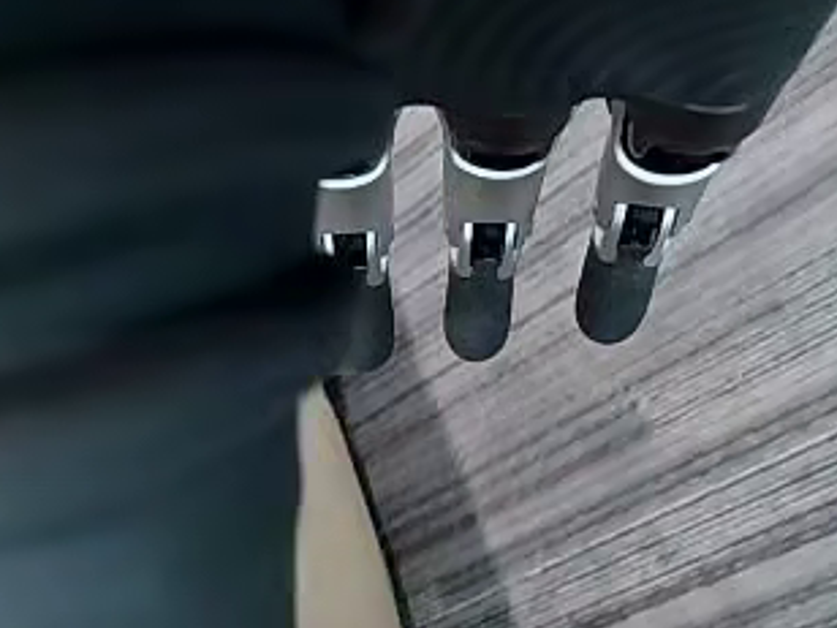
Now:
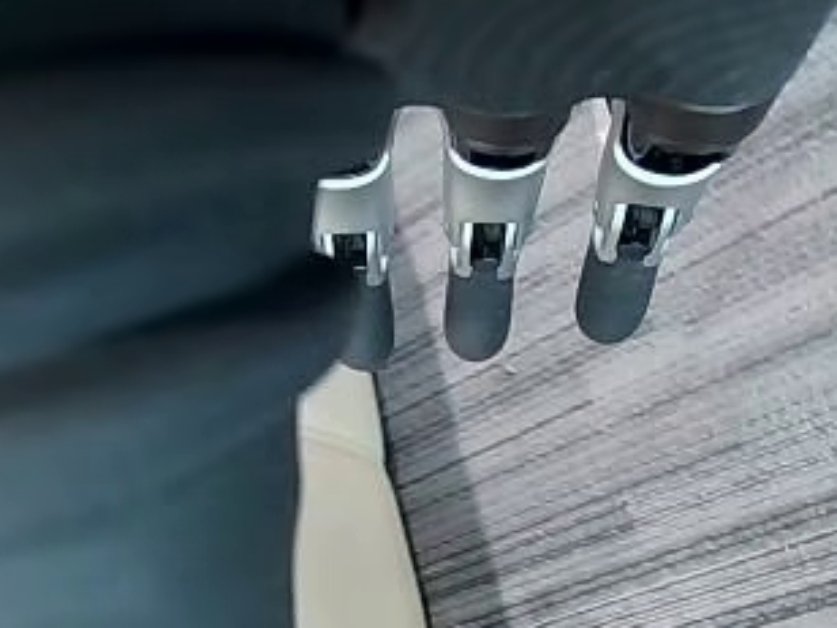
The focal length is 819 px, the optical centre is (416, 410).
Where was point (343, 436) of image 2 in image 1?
hidden
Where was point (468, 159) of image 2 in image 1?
on the gripper
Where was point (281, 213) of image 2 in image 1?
on the gripper
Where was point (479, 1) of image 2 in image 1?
on the gripper
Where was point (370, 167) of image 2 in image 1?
on the gripper
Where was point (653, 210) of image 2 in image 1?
on the gripper
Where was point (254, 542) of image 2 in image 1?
on the gripper
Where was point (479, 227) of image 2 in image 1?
on the gripper
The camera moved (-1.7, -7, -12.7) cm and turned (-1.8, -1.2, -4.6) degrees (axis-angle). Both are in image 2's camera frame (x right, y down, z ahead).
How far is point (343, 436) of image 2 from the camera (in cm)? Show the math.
Same point in image 1: hidden, so can't triangulate
Estimated depth ≈ 53.5 cm
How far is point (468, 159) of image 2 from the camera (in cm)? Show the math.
Same point in image 1: it moves with the camera, so can't triangulate
Estimated depth ≈ 14.5 cm
